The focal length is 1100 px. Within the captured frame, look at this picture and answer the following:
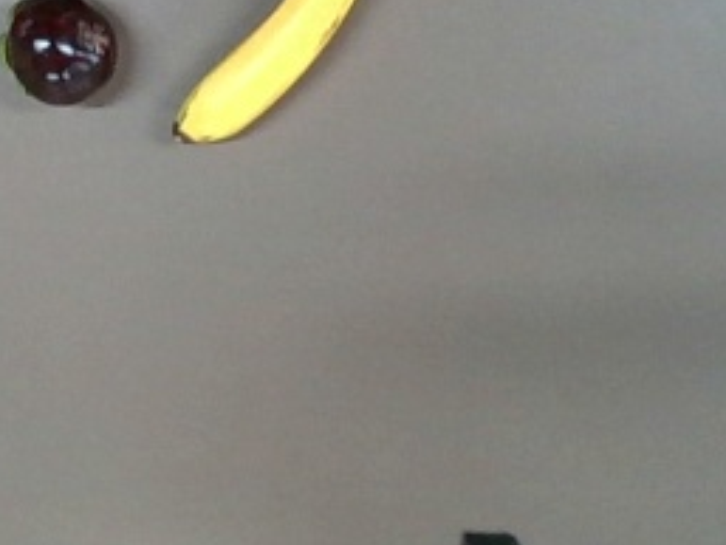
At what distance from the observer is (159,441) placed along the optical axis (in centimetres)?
64.8

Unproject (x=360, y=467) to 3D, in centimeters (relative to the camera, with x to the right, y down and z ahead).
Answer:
(-0.4, 11.3, 66.0)

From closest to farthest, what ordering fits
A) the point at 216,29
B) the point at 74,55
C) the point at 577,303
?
the point at 74,55
the point at 216,29
the point at 577,303

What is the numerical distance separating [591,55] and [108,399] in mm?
338

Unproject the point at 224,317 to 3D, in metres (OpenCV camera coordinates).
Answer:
(-0.081, 0.026, 0.635)

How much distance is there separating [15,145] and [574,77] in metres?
0.317

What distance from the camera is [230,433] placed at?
0.650m

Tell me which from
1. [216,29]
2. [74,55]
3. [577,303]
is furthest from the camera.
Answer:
[577,303]

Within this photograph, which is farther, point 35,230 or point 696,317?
point 696,317

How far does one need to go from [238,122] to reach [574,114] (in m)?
0.189

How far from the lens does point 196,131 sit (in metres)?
0.582

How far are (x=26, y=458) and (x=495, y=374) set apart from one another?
280 mm

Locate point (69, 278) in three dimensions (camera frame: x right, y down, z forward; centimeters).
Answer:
(-17.1, 0.4, 62.2)

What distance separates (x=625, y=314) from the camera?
2.144 feet

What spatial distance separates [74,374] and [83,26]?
0.683 feet

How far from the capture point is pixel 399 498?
2.187 ft

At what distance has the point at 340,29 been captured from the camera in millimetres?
607

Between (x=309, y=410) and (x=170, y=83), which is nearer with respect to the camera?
(x=170, y=83)

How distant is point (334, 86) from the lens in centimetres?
61.3

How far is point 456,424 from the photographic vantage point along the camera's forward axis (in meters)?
0.659

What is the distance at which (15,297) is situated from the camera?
0.622 metres

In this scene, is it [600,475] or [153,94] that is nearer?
[153,94]

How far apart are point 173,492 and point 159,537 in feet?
0.098
